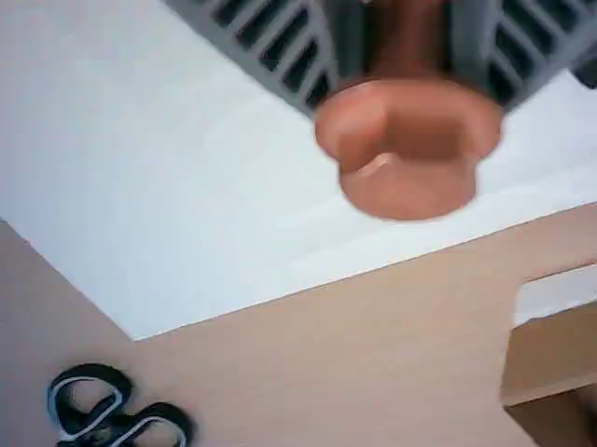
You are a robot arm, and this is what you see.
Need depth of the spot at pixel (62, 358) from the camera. 0.231 m.
